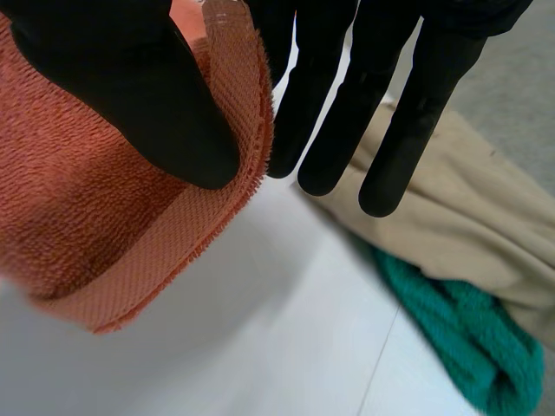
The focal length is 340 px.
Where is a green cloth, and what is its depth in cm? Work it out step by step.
Pixel: (460, 339)
Edge pixels: (433, 347), (488, 294)
Apparent span = √((488 − 433)² + (347 − 294)²) = 76 px
True span ≈ 5.8 cm
Depth = focal length × true span / apparent span = 340 × 5.8 / 76 = 25.9 cm
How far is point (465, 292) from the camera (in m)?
0.236
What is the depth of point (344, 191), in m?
0.244
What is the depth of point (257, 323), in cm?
19.4
